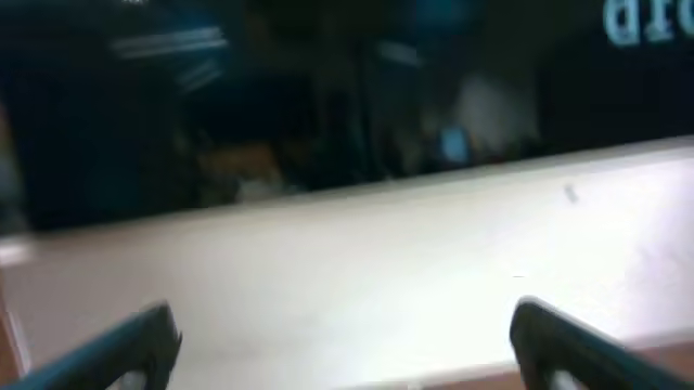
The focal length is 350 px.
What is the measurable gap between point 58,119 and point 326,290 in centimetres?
53.6

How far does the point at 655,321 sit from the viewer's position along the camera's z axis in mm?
699

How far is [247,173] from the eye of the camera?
604mm

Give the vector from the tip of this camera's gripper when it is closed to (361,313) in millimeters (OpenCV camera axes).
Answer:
(27, 190, 568)

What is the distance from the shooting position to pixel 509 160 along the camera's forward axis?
2.074 feet

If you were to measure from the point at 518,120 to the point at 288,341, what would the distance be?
0.584m

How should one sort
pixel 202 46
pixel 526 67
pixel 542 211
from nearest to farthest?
1. pixel 202 46
2. pixel 526 67
3. pixel 542 211

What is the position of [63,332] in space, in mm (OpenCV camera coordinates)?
(-520, 251, 637)

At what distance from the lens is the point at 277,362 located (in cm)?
66.5

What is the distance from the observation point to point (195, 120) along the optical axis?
0.584m

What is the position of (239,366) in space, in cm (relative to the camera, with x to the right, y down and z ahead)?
(-20.5, 32.4, 66.2)

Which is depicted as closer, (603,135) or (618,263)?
(603,135)

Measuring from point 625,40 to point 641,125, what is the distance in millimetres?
154

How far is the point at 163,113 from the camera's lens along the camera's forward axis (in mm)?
579

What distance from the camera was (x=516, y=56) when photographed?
605 mm

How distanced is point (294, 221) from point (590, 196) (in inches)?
21.99

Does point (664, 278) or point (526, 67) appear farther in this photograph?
point (664, 278)

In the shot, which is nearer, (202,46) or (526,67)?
(202,46)

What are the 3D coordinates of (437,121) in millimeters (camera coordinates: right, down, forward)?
(156, -128, 613)

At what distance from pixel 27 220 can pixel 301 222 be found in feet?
1.519

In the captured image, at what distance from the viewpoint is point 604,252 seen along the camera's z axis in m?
0.676

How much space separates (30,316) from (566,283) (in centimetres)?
100.1

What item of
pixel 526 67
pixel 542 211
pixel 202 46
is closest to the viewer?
pixel 202 46

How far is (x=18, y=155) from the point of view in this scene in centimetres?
57.4

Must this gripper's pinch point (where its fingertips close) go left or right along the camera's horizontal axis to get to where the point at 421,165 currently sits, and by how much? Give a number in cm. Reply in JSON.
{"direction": "right", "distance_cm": 13.1}

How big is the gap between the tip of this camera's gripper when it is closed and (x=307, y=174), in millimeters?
525

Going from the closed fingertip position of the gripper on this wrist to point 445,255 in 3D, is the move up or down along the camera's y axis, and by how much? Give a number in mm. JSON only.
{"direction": "down", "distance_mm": 78}
